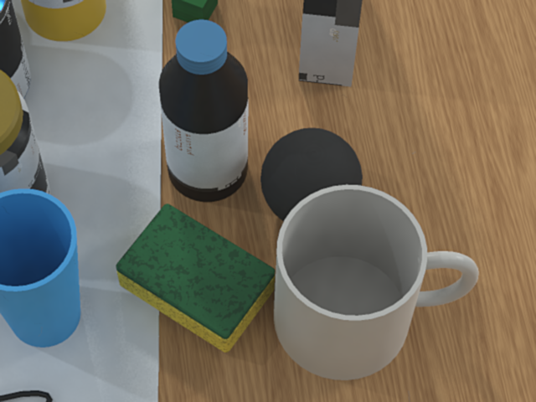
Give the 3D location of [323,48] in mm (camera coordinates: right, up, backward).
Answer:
(38, 104, -892)

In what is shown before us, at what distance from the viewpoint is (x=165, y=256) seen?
2.720 ft

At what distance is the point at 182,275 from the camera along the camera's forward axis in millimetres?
823

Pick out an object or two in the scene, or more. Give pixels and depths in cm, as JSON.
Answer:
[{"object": "bottle", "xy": [204, 114], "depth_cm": 78.9}, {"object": "sponge", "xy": [196, 277], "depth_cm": 82.3}]

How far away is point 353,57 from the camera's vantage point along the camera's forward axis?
89.6cm

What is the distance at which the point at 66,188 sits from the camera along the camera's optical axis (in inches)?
34.83

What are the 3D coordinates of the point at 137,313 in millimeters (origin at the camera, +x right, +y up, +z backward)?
(-84, -73, -842)

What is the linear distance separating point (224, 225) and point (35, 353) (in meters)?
0.150

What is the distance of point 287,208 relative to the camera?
32.81 inches

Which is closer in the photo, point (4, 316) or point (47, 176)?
point (4, 316)

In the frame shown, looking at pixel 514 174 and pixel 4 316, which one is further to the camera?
pixel 514 174

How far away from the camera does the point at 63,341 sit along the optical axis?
2.728 feet

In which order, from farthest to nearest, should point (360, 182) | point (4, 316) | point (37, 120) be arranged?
1. point (37, 120)
2. point (360, 182)
3. point (4, 316)

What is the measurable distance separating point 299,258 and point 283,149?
71mm

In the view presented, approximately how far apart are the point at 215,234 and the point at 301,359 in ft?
0.318

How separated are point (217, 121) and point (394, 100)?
178 millimetres

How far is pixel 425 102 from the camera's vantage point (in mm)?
924

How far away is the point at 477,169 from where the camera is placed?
2.950 feet
